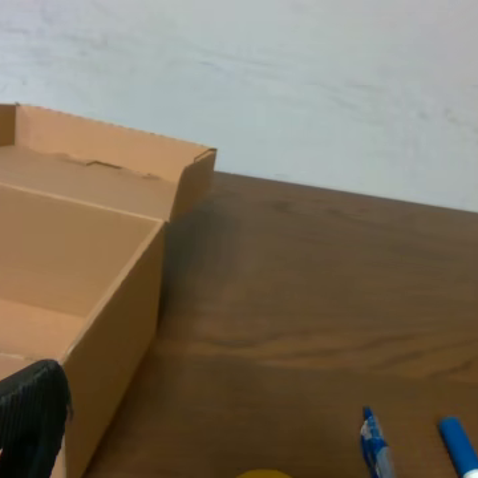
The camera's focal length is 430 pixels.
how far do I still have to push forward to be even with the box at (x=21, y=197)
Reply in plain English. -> Approx. 198 mm.
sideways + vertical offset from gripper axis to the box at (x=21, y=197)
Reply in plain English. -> Shift 170 mm left and 24 mm down.
